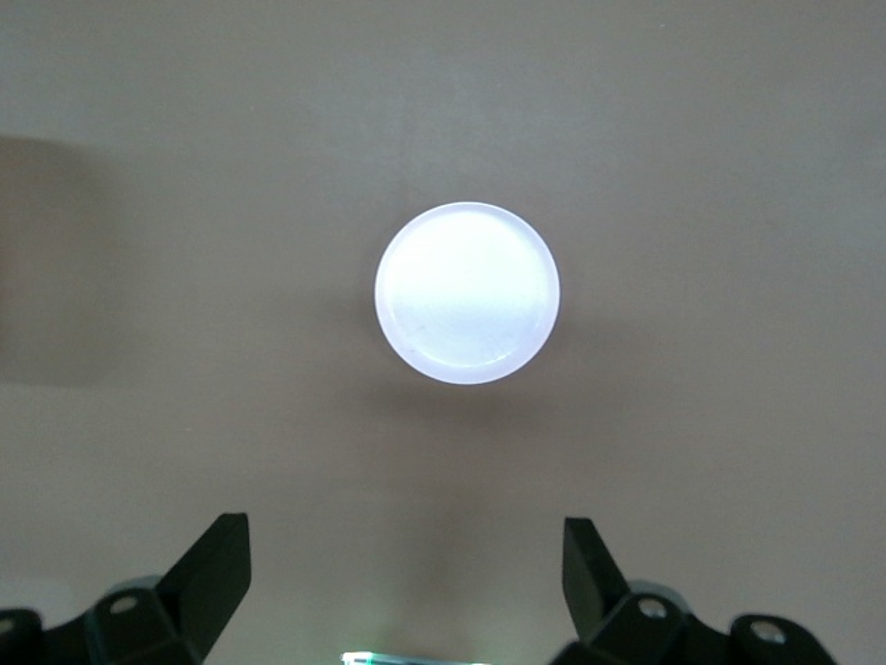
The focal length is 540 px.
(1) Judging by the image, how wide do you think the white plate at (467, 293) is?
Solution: 18.8 centimetres.
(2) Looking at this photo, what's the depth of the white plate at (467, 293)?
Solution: 55.3 centimetres.
